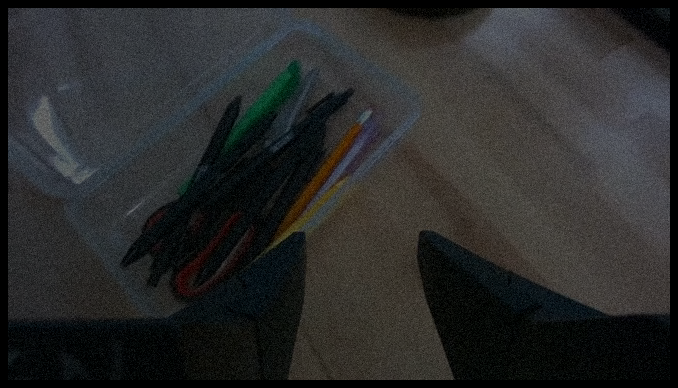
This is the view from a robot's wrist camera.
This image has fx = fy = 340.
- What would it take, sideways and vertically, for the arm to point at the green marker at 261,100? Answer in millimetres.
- Left 68 mm; up 32 mm
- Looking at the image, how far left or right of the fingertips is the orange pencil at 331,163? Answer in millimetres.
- Left 15 mm
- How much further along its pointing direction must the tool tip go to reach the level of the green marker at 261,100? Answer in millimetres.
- Around 171 mm
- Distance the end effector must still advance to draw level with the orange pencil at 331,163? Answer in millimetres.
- Around 137 mm
